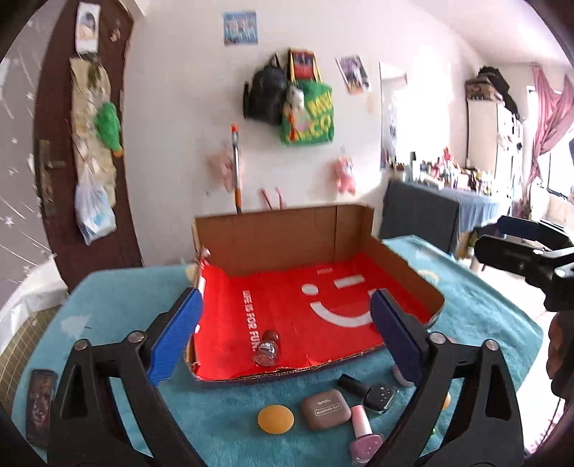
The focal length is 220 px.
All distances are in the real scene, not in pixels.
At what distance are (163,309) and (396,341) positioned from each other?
392mm

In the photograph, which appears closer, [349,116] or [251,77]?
[251,77]

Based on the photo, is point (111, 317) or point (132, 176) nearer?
point (111, 317)

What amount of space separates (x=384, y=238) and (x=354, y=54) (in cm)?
144.0

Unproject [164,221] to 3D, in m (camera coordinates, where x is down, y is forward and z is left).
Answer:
(-0.047, 1.260, 0.768)

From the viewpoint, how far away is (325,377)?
23.4 centimetres

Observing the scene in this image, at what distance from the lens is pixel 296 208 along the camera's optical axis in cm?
42.8

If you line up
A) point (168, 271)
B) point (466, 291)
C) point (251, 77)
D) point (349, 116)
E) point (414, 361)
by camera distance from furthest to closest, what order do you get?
point (349, 116) > point (251, 77) > point (168, 271) > point (466, 291) > point (414, 361)

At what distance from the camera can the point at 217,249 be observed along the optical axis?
0.418 metres

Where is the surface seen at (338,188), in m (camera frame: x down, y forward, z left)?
(-0.267, 1.395, -0.346)

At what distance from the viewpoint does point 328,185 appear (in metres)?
1.451

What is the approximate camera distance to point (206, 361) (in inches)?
9.02

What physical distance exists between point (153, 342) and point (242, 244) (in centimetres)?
36.6

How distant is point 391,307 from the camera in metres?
0.089

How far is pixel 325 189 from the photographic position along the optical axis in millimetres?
1459

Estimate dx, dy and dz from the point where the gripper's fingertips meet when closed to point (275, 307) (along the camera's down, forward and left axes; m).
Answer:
(0.098, 0.232, 0.015)

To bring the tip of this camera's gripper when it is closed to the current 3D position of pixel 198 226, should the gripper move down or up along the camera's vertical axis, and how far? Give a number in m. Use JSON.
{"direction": "up", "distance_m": 0.041}

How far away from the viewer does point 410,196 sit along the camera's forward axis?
1335 mm

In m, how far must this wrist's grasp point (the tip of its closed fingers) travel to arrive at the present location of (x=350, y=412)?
0.184

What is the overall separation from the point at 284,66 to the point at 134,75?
36.96 inches

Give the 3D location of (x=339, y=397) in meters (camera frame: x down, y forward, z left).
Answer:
(0.189, 0.190, -0.061)

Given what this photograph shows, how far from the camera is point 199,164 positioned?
1.197m

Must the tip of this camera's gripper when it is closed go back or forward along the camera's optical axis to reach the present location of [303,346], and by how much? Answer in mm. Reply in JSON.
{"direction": "forward", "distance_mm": 151}

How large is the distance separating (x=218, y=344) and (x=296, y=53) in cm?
141.0

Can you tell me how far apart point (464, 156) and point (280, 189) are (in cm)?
211.5

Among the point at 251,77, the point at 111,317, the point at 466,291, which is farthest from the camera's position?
the point at 251,77

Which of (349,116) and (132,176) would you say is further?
(349,116)
